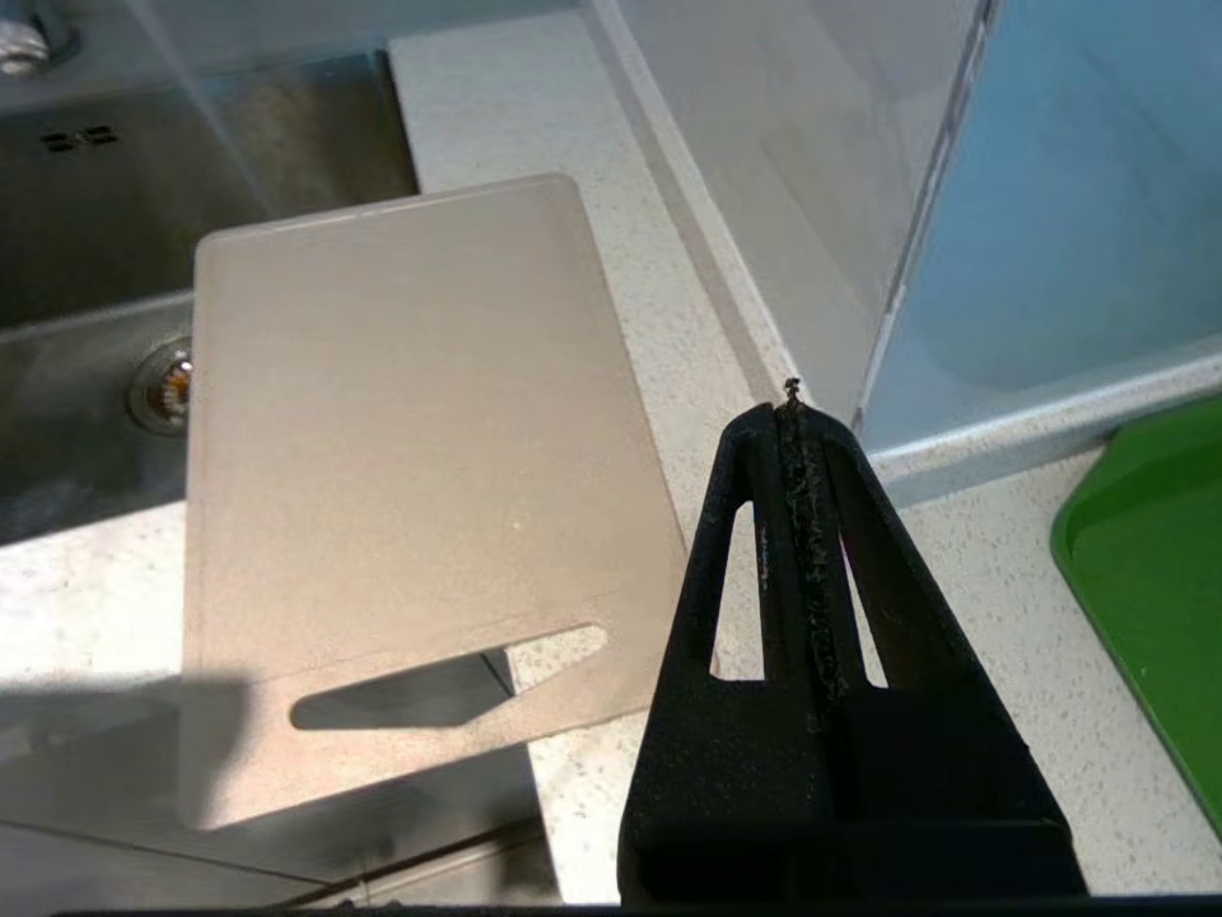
the cutting board at (x=434, y=517) est. width (cm) = 25.2
the cutting board at (x=434, y=517) vs the drain at (x=158, y=392) closest = cutting board
